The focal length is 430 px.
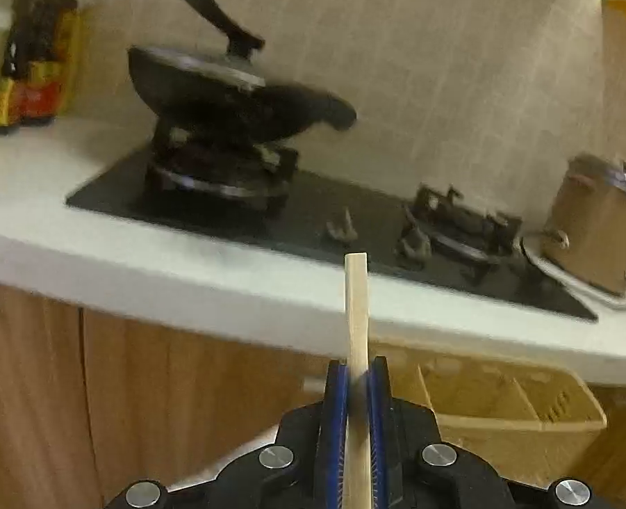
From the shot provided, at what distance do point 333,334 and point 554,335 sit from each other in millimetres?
281

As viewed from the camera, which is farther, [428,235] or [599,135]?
[599,135]

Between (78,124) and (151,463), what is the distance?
0.635m

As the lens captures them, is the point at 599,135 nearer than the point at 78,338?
No

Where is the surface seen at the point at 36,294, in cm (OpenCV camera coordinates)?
(-27.0, 3.6, 35.1)

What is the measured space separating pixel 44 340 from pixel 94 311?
80 millimetres

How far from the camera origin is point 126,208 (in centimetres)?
42.4

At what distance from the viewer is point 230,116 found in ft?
1.606

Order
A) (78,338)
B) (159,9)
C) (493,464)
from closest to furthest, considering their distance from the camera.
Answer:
1. (493,464)
2. (78,338)
3. (159,9)

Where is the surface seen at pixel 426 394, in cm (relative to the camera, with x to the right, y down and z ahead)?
(7.8, 9.8, 28.0)

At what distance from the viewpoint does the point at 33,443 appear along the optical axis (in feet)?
1.423

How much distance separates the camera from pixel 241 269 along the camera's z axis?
0.390 m

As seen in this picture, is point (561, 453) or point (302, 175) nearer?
point (561, 453)

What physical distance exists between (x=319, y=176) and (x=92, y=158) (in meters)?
0.417

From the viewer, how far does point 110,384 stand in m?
0.410

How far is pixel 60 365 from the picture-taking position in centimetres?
39.0

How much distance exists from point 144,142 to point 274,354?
1.672 ft

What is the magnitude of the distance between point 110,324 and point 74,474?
0.279m

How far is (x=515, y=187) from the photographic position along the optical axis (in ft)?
3.241

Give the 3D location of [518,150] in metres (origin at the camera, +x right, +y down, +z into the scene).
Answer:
(0.504, -0.263, 0.950)

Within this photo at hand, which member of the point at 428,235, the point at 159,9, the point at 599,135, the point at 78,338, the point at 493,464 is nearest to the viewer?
the point at 493,464

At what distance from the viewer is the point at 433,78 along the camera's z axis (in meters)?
0.864

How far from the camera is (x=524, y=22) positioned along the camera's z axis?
32.07 inches
